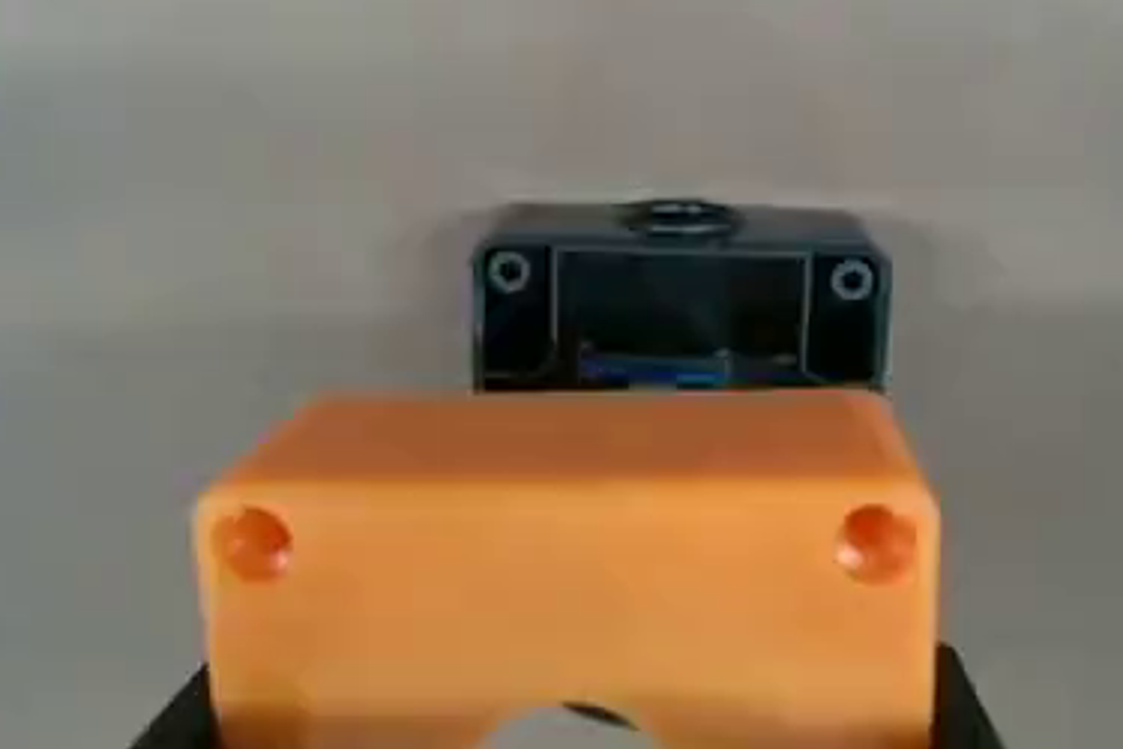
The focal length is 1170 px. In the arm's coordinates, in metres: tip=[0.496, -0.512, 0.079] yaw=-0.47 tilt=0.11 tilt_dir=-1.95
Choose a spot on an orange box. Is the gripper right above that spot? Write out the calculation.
Orange box: pixel (429, 567)
Spot straight below the gripper: (596, 669)
Gap right in the picture ~ -0.015 m
Gap up in the picture ~ 0.031 m
Picture right, in the arm's axes = (cos(yaw), sin(yaw)) = (cos(-0.47), sin(-0.47)) = (0.892, -0.453)
Picture up, in the arm's axes = (-sin(yaw), cos(yaw)) = (0.453, 0.892)
Move = gap right * picture right + gap up * picture up = -0.015 * (0.892, -0.453) + 0.031 * (0.453, 0.892) = (0.001, 0.034) m
Target = tip + move = (0.496, -0.512) + (0.001, 0.034) = (0.497, -0.478) m
Distance to move = sqrt(0.001**2 + 0.034**2) = 0.034 m
Lined up (within 0.02 m)? 0.034 >= 0.02, so no
